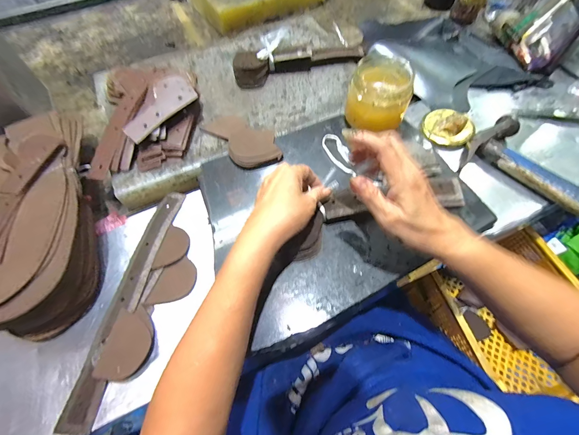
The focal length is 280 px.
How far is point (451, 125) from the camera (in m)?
0.438
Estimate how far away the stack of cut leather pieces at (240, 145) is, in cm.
42.0
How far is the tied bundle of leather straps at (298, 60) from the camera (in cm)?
49.7
